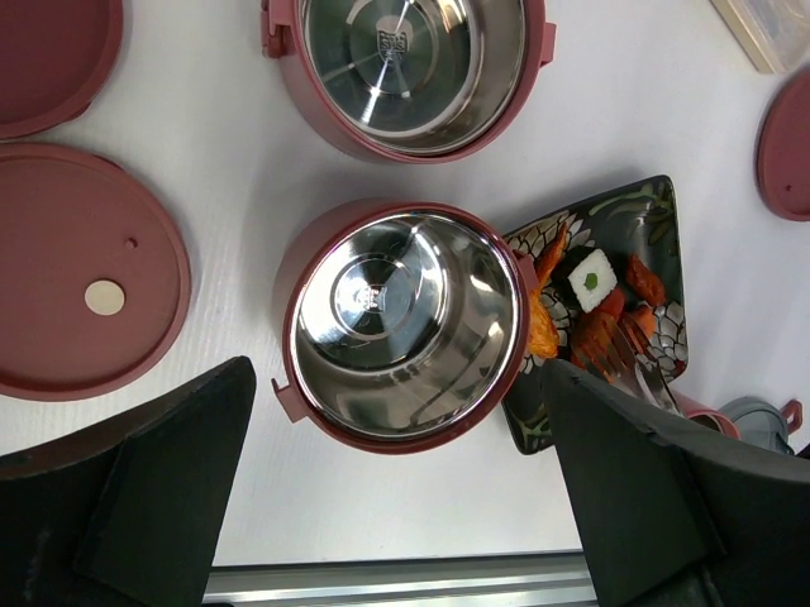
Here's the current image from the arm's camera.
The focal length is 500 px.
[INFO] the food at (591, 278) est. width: 3.7 cm
